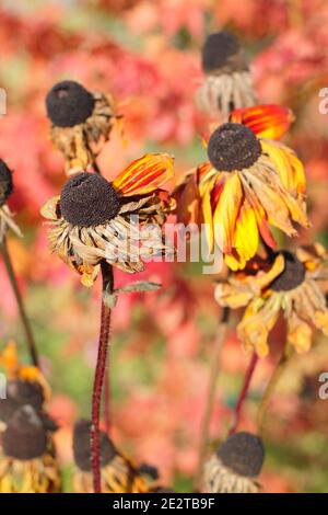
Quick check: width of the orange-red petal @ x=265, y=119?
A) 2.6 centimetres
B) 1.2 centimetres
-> B
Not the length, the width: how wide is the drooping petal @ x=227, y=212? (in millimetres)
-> 7 millimetres
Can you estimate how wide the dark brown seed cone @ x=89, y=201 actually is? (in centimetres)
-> 1.8 centimetres
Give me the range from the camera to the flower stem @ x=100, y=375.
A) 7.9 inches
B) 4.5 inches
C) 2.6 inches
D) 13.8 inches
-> D
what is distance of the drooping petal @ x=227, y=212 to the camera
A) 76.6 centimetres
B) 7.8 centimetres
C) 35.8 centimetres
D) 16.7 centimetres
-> C
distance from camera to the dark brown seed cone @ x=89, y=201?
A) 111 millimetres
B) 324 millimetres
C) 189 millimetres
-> B
